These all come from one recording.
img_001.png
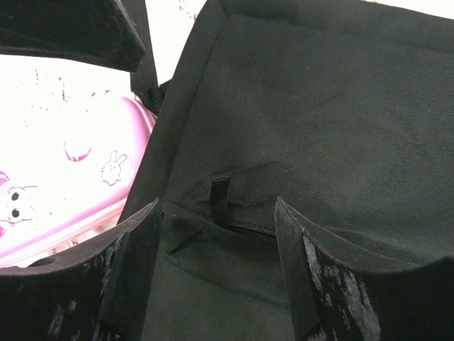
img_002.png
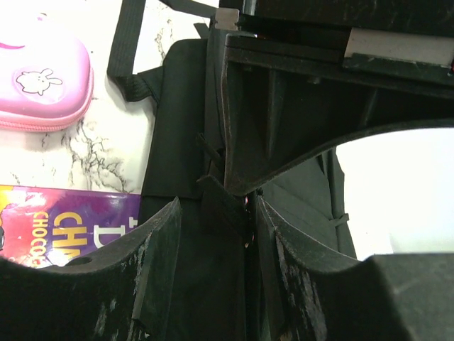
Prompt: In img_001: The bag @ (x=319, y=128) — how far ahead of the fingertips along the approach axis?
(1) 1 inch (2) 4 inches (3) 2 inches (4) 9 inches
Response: 3

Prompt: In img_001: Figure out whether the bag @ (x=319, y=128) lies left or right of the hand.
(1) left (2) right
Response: 2

